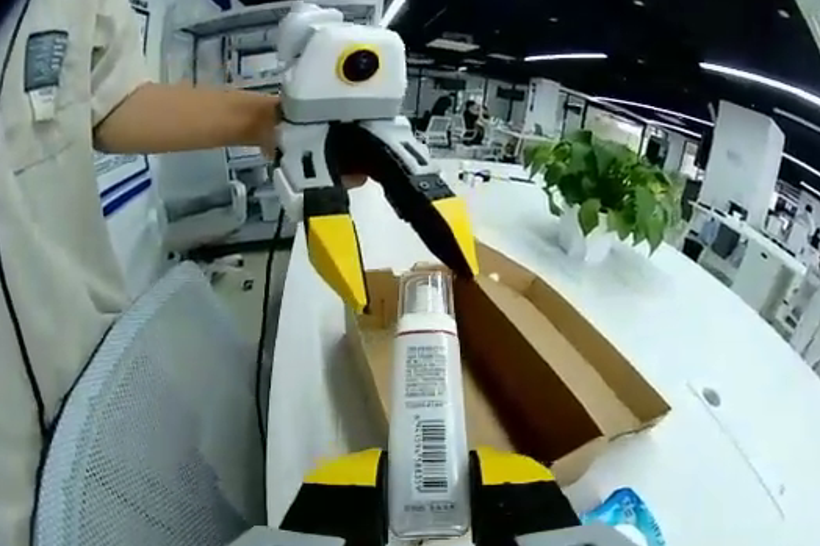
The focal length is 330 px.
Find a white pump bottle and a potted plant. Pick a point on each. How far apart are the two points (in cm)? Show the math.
White pump bottle: pixel (427, 399), depth ≈ 11.8 cm
Potted plant: pixel (612, 180), depth ≈ 55.1 cm
Offset in the image plane ≈ 46.3 cm
Depth offset = 55.1 - 11.8 = 43.3 cm
Distance = sqrt(offset in the image plane^2 + depth offset^2) = sqrt(46.3^2 + 43.3^2) = 63.4 cm
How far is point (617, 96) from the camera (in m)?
4.618
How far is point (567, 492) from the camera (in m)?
0.262
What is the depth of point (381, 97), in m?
0.178
